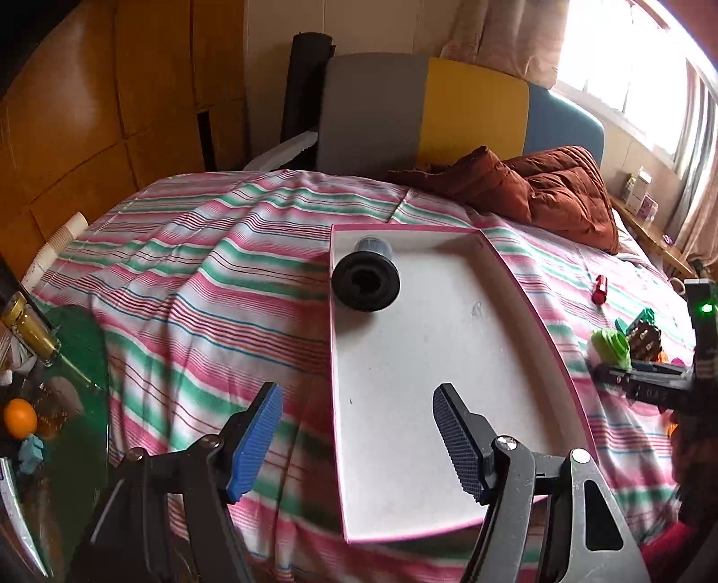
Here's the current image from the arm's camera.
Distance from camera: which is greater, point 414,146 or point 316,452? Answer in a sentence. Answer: Point 414,146 is more distant.
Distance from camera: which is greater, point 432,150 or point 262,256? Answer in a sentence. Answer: Point 432,150 is more distant.
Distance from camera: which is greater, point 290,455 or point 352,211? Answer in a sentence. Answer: Point 352,211 is more distant.
